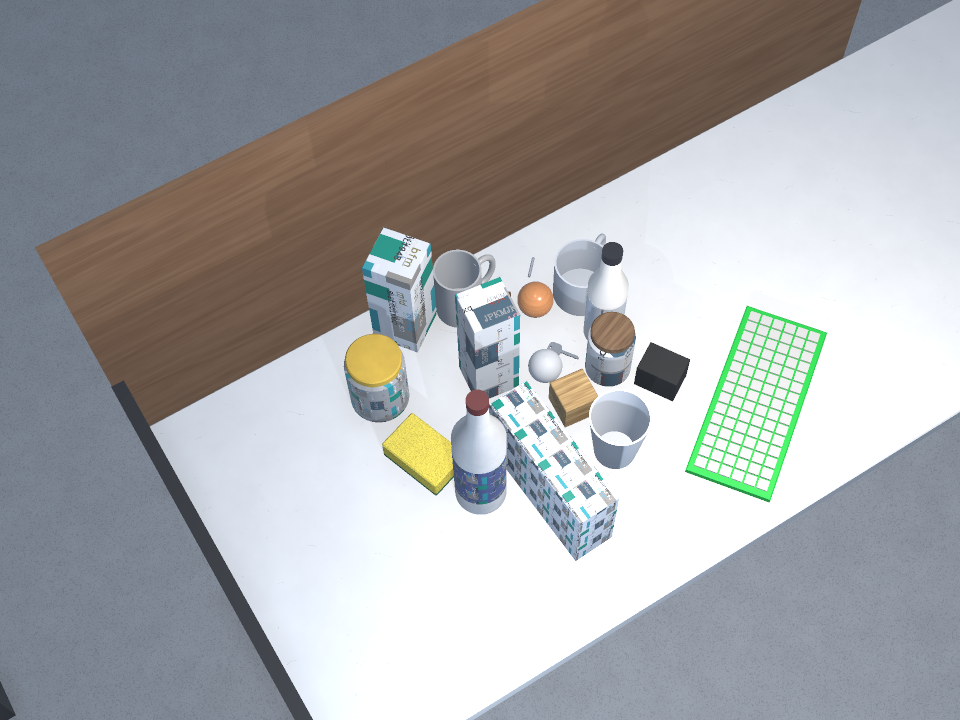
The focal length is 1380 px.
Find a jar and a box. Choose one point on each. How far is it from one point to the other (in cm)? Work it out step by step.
Jar: pixel (610, 349), depth ≈ 200.8 cm
Box: pixel (661, 371), depth ≈ 206.1 cm
Offset across the image ≈ 8.7 cm
Depth offset = 206.1 - 200.8 = 5.3 cm
Straight-line distance = sqrt(offset across the image^2 + depth offset^2) = sqrt(8.7^2 + 5.3^2) = 10.2 cm
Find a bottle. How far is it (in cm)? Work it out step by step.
Pixel: (606, 286)
Edges: (587, 289), (627, 293)
Size in pixels = sqrt((627 - 587)^2 + (293 - 289)^2) = 40 px
True size ≈ 5.8 cm
Depth = focal length * true size / size in pixels = 1380 * 5.8 / 40 = 200.1 cm
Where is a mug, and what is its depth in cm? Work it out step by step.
Pixel: (457, 276)
Edges: (436, 308), (473, 255)
Size in pixels = sqrt((473 - 436)^2 + (308 - 255)^2) = 65 px
True size ≈ 10.1 cm
Depth = focal length * true size / size in pixels = 1380 * 10.1 / 65 = 214.4 cm
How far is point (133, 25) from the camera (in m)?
3.50
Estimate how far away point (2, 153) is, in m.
3.31
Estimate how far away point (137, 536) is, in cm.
284.8
